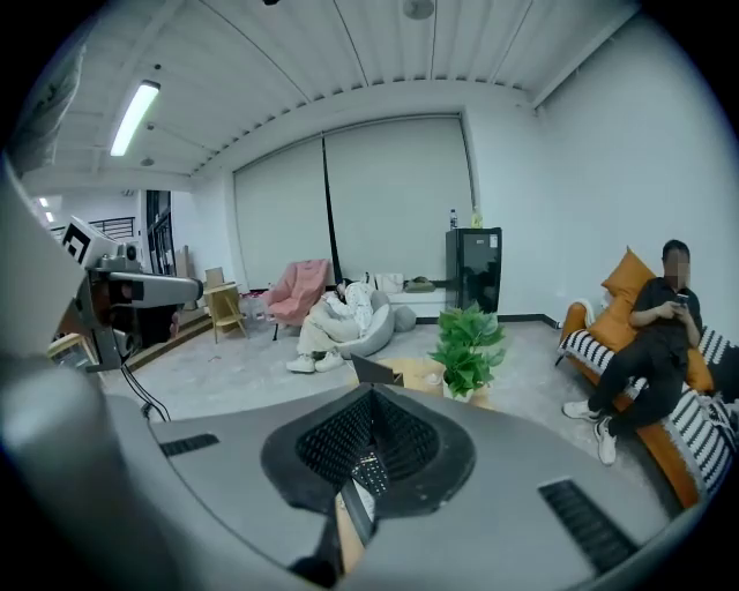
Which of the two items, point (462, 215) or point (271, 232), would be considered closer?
point (462, 215)

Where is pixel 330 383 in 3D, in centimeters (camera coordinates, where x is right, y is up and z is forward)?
(-31.3, -65.2, 123.4)

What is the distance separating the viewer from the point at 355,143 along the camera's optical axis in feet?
5.771

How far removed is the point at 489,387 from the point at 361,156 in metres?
2.639

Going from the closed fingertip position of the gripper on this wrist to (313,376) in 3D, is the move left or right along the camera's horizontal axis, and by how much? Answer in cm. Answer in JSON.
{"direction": "left", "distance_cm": 47.0}

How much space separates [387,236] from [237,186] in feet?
8.838

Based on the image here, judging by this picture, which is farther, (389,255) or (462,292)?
(389,255)

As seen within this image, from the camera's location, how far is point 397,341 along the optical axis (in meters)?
1.756

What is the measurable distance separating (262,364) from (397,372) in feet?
4.772

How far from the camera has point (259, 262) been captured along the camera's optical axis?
247.9 centimetres

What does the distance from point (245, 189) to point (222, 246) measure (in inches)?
39.56

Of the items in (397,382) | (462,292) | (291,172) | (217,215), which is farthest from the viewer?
(217,215)

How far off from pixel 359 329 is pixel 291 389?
0.733 m

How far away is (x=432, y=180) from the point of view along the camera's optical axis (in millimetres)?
1729

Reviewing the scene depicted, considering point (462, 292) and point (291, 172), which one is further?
point (291, 172)

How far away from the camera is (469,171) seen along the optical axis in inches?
63.00

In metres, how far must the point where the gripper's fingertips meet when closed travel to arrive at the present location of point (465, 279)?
1.482

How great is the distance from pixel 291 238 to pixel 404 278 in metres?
1.649

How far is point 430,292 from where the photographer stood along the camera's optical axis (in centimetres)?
194.1

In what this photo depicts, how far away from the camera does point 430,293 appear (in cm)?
194.2

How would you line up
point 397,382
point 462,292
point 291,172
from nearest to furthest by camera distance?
point 397,382 → point 462,292 → point 291,172

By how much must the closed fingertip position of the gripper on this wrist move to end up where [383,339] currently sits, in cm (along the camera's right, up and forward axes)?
(11.7, -33.1, 146.7)

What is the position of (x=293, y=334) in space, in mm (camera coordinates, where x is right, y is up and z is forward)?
(-990, -458, 2086)

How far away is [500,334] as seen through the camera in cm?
42.8

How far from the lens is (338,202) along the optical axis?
2016 mm

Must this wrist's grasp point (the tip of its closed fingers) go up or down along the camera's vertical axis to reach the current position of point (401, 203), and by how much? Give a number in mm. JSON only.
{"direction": "up", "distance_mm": 1155}

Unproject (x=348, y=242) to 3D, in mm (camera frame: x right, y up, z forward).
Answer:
(-301, 699, 2145)
